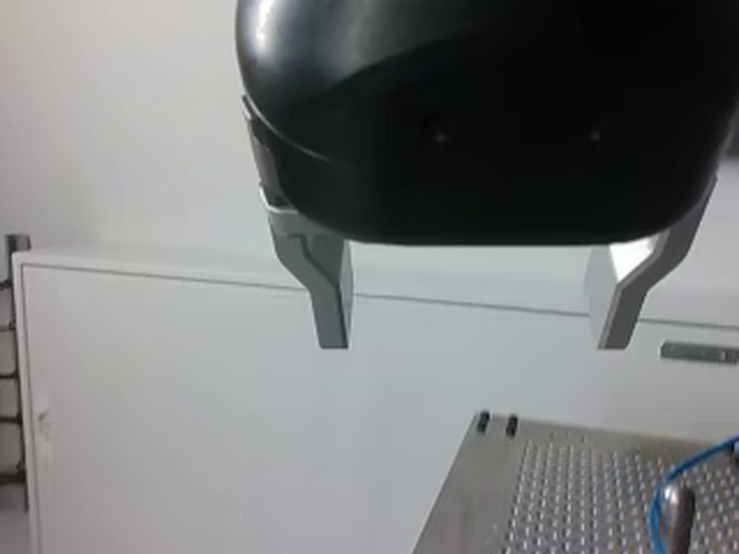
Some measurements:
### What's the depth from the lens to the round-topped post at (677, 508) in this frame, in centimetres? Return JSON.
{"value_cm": 23.2}

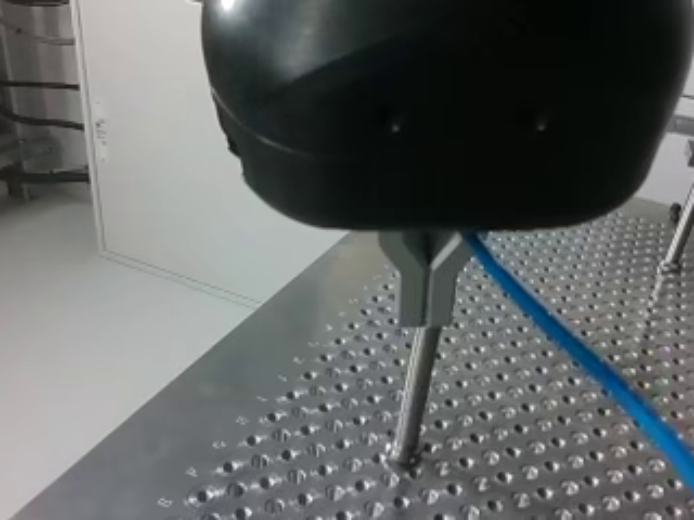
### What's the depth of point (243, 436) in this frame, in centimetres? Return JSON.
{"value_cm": 33.2}

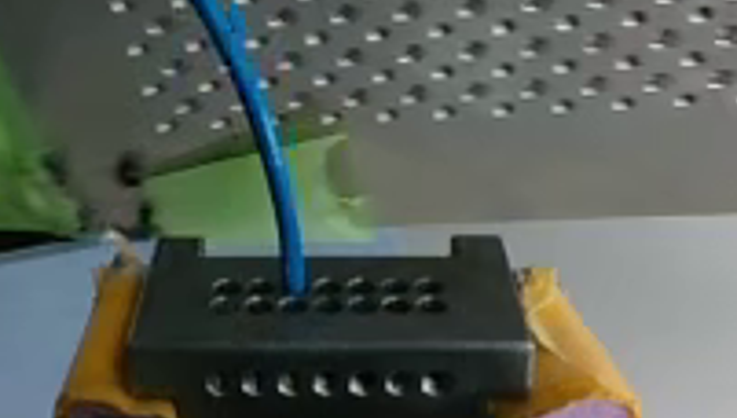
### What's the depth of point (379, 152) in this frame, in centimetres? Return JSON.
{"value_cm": 40.6}

